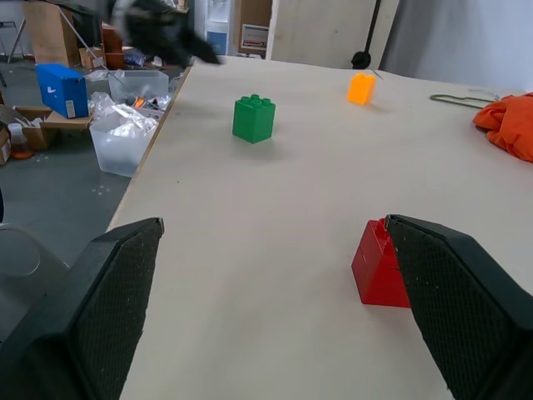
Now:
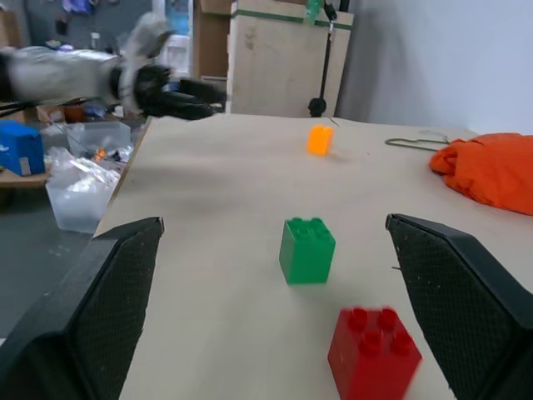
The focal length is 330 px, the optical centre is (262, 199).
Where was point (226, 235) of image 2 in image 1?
[263, 163]
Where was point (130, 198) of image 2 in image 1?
[174, 126]
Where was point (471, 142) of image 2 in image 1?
[524, 96]
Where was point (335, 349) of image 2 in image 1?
[359, 256]
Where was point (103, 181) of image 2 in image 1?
[142, 127]
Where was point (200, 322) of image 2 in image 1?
[237, 227]
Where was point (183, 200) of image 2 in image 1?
[224, 132]
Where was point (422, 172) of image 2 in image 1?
[466, 128]
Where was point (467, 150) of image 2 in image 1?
[518, 104]
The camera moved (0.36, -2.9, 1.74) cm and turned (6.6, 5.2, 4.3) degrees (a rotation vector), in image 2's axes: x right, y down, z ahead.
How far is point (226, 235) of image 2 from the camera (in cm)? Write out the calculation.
Same point in image 1: (263, 163)
Lens distortion: small
Without the rotation = (263, 163) rotated by (-6.6, -5.2, -4.3) degrees = (232, 202)
Disparity in y = 202 − 235 = -33 px
Pixels from centre = 202 − 199 = 3 px
Depth = (focal length × move down − pixels from centre × move ahead) / disparity = (330 × (-2.9) − 3 × 1.74) / (-33) = (-957 − 5.22) / (-33) = -962.22 / (-33) = 29.2 cm
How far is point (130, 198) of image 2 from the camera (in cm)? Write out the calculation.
Same point in image 1: (174, 126)
Lens distortion: small
Without the rotation = (174, 126) rotated by (-6.6, -5.2, -4.3) degrees = (139, 171)
Disparity in y = 171 − 198 = -27 px
Pixels from centre = 171 − 199 = -28 px
Depth = (focal length × move down − pixels from centre × move ahead) / disparity = (330 × (-2.9) − (-28) × 1.74) / (-27) = (-957 − (-48.72)) / (-27) = -908.28 / (-27) = 33.6 cm
